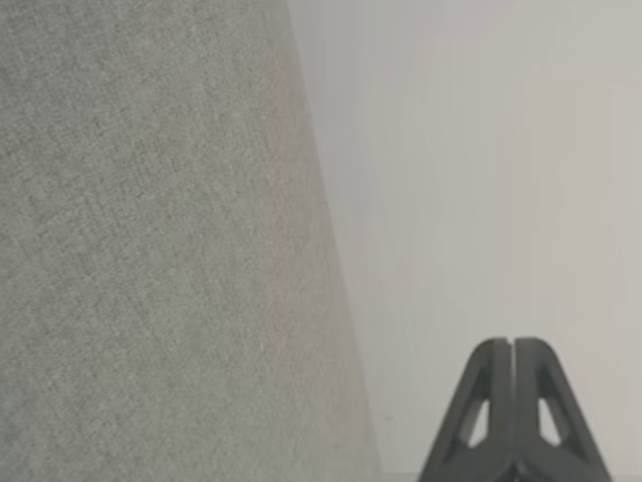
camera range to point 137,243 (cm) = 23.3
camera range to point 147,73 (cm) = 24.0
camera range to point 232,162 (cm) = 29.1
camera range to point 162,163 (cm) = 24.5
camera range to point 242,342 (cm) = 29.3
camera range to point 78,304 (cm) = 20.9
